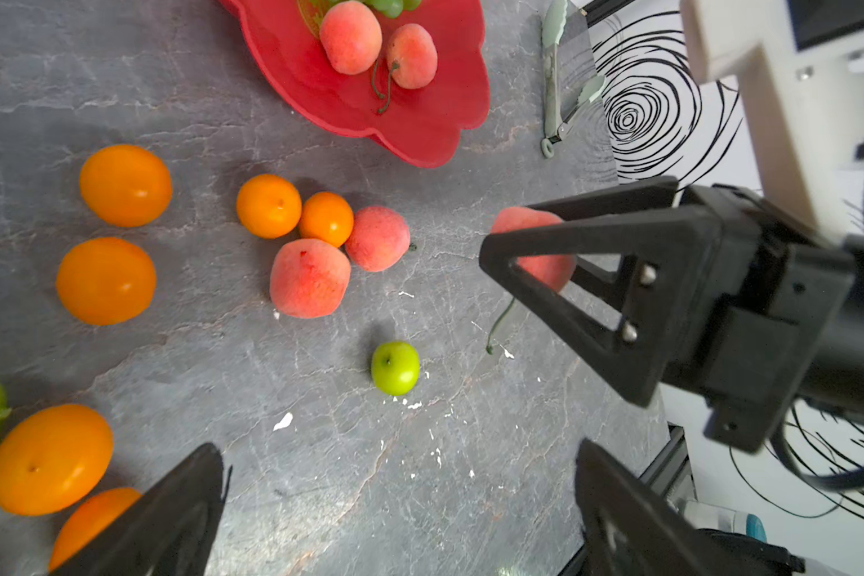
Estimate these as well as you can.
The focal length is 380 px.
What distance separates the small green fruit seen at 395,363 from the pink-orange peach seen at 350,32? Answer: 0.199 m
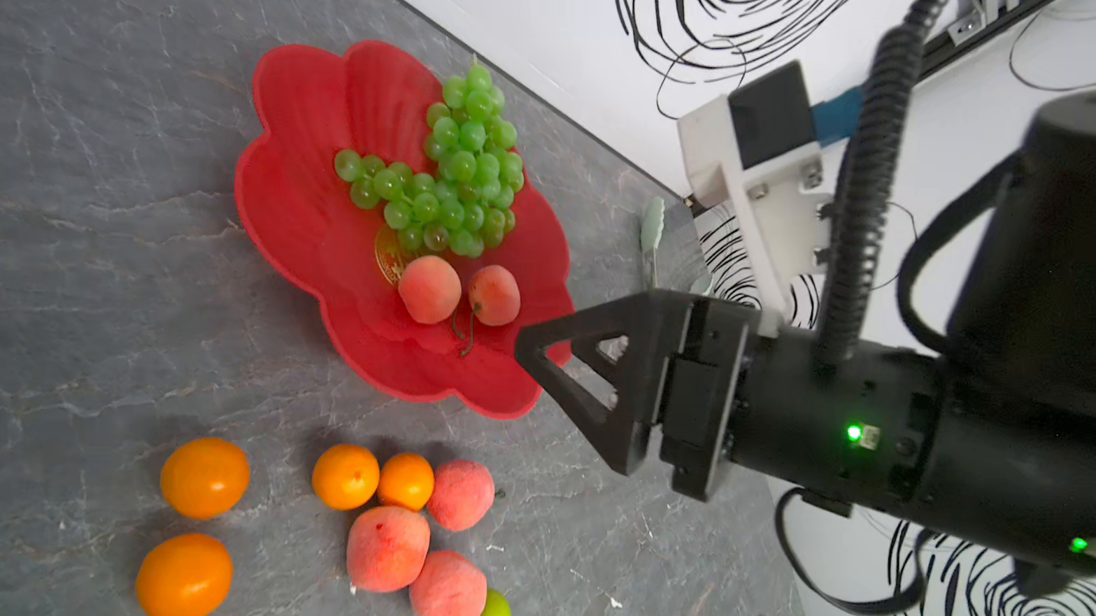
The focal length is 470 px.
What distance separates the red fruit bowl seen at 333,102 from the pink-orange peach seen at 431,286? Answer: 0.126 m
